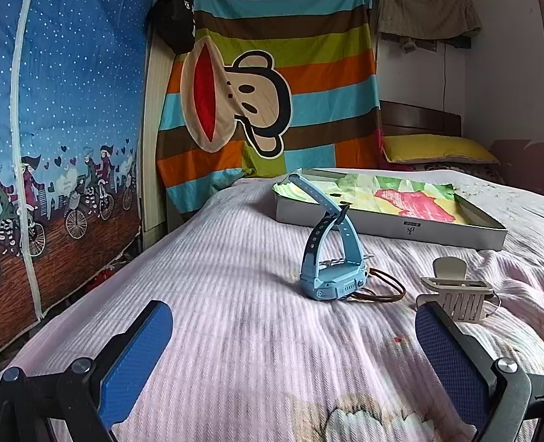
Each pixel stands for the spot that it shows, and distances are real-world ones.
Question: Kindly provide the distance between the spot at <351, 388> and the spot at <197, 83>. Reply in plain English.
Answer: The distance is about 163.8 centimeters.

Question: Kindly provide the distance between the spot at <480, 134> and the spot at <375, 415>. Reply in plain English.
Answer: The distance is about 202.0 centimeters.

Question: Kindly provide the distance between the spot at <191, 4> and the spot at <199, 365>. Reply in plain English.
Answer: The distance is about 153.9 centimeters.

